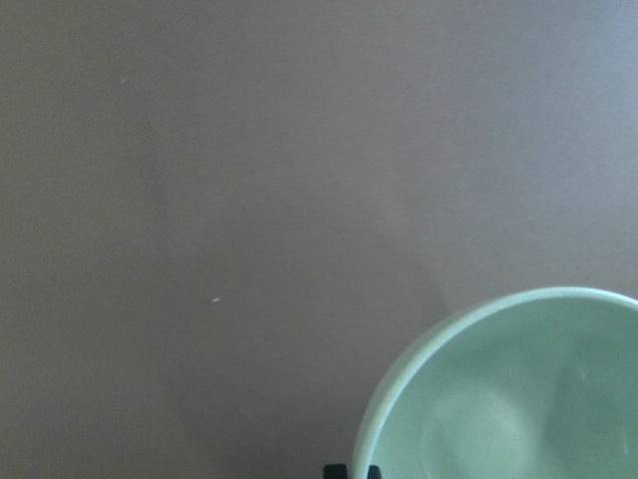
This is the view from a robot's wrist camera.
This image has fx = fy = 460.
### In this picture, how far from the camera is the spot at (252, 445)?
A) 12.4 centimeters
B) 22.4 centimeters
C) 40.4 centimeters
B

### Report the depth value at the spot at (351, 368).
A) 58.6 centimeters
B) 23.3 centimeters
C) 37.0 centimeters
B

### Can you tell how far the spot at (267, 99) is from the camera?
A) 40.8 centimeters
B) 22.9 centimeters
C) 7.2 centimeters
D) 12.8 centimeters
B

### dist the spot at (89, 216) to the spot at (252, 445)?
A) 13.3 centimeters
B) 7.9 centimeters
A

### how far the spot at (382, 47) from the spot at (308, 158)
A) 20.8 centimeters
B) 12.1 centimeters
C) 7.0 centimeters
D) 4.1 centimeters
C

